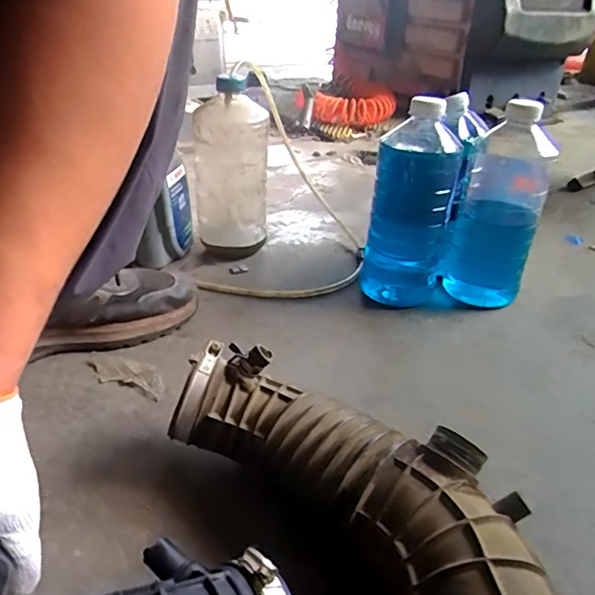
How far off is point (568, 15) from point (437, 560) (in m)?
1.430

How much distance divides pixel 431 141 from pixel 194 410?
440 millimetres

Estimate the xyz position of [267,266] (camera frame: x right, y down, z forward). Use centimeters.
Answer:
(-4.5, -4.7, 78.1)

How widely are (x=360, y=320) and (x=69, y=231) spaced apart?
1.415ft

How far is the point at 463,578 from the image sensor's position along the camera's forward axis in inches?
10.93

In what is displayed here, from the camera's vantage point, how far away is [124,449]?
0.463 meters

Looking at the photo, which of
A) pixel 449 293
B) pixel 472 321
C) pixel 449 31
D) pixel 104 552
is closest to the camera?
pixel 104 552

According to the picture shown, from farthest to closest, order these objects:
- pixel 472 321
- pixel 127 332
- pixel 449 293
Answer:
pixel 449 293, pixel 472 321, pixel 127 332

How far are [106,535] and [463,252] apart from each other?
0.541m

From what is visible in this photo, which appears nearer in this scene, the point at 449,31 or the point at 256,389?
the point at 256,389

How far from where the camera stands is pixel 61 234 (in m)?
0.286

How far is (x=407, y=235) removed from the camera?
668 mm

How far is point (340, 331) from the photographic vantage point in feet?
2.105

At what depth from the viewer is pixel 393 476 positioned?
0.337 metres

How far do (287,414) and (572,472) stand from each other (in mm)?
262

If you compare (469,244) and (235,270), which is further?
(235,270)

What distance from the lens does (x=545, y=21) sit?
1.364 metres

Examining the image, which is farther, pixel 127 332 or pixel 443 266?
pixel 443 266

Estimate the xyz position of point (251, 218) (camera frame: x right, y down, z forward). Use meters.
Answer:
(-0.069, -0.119, 0.784)

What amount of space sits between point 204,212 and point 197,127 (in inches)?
4.89

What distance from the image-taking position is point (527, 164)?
24.79 inches

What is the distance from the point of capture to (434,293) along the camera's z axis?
0.720 m

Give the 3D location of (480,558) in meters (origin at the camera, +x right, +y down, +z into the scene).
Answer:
(0.100, 0.142, 0.282)
